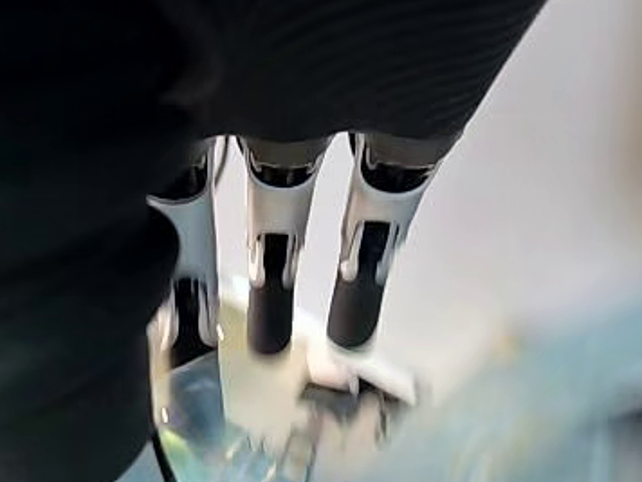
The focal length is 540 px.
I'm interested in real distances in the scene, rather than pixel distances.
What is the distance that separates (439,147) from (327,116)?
1.29 inches

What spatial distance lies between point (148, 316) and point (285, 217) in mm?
84

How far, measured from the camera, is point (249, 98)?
0.069 m

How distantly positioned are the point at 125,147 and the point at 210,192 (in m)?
0.076

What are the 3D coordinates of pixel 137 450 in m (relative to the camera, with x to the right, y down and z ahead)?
(-0.025, 0.028, 0.068)

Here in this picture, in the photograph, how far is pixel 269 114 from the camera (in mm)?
72

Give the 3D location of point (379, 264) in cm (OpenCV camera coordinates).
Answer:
(1.6, 0.7, 15.7)

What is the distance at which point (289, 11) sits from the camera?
58mm

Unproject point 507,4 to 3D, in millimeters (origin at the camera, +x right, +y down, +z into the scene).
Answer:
(19, -24, 65)

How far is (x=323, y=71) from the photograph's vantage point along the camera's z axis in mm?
67

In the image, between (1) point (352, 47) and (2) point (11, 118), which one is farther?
(1) point (352, 47)

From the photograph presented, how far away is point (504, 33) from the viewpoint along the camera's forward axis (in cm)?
7.0

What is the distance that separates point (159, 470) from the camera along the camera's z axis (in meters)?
0.077

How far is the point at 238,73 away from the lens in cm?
6.4

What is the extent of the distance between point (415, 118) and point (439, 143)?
1.9 centimetres

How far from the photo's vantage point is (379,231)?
0.484ft

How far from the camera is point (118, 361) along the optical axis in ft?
0.202
